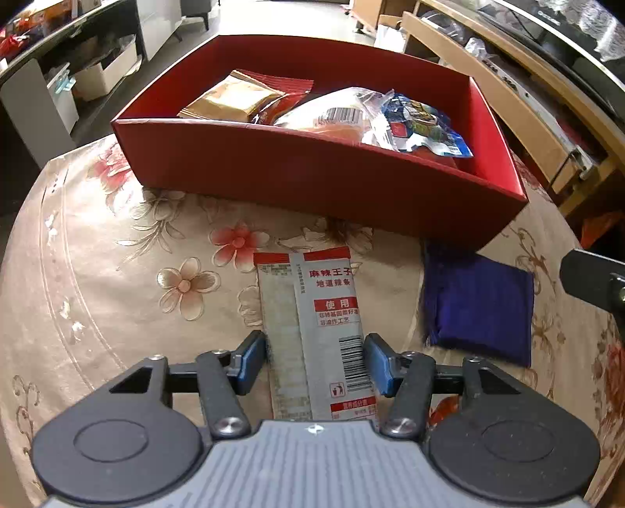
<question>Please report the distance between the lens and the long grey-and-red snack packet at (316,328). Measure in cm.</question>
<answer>15.9 centimeters</answer>
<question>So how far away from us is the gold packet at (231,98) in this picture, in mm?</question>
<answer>173 millimeters</answer>
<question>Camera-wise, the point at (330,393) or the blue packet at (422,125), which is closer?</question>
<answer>The point at (330,393)</answer>
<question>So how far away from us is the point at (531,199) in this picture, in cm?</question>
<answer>24.0 centimeters</answer>
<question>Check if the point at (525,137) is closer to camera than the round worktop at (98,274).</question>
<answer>No</answer>
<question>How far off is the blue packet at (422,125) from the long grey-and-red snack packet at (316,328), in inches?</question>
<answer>6.5 inches</answer>
